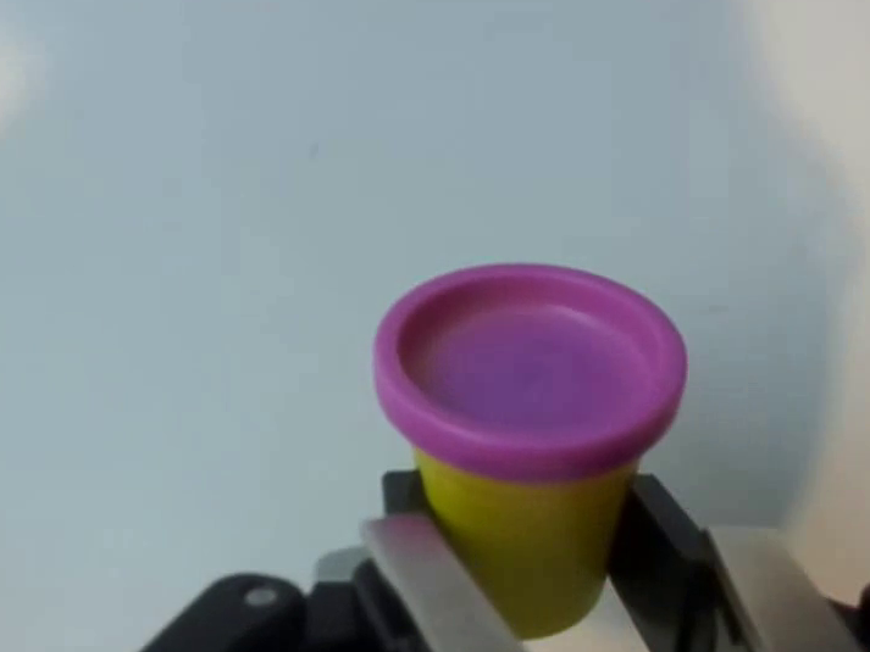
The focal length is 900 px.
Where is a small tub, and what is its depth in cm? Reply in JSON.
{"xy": [535, 383], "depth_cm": 13.6}
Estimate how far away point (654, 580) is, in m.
0.13
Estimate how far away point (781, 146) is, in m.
0.24
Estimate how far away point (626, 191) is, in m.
0.23
